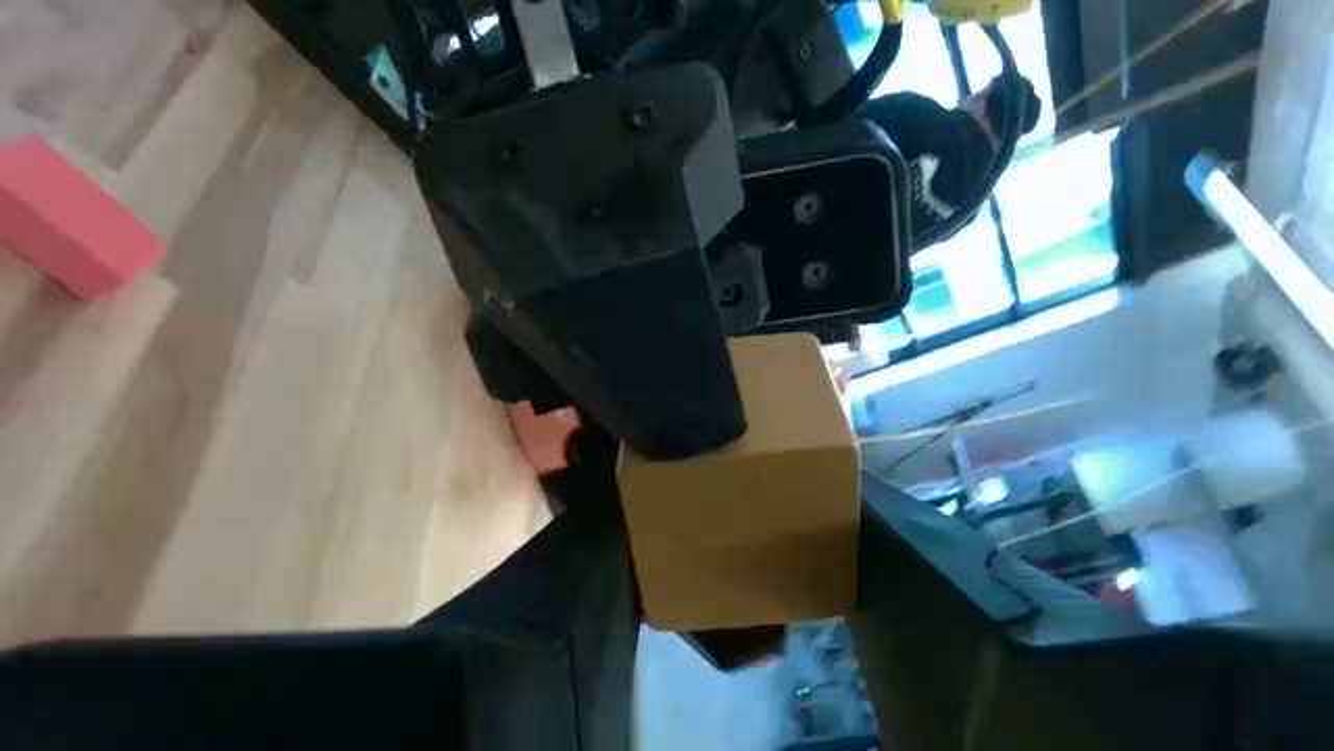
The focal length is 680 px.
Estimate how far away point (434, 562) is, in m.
0.41
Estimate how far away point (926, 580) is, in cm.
7.1
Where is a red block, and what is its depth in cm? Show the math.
Position in the image: (71, 230)
Edges: (31, 262), (94, 184)
Apparent size = sqrt((94 - 31)^2 + (262 - 184)^2) = 100 px
Real size: about 4.0 cm
Distance from the camera = focal length * real size / apparent size = 680 * 4.0 / 100 = 27.2 cm
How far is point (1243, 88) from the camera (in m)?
3.25
